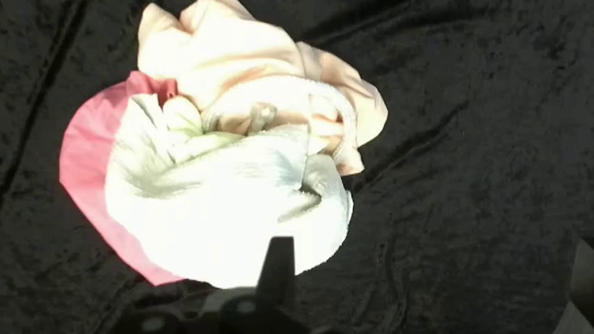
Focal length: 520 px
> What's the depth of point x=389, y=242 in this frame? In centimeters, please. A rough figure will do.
About 69cm.
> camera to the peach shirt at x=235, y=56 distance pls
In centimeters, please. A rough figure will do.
About 48cm.
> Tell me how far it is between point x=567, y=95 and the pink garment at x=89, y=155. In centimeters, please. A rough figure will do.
About 53cm.
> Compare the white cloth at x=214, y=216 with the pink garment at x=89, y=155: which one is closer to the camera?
The white cloth.
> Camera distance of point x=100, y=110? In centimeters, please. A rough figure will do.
About 56cm.
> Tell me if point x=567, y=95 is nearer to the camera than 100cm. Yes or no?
Yes.
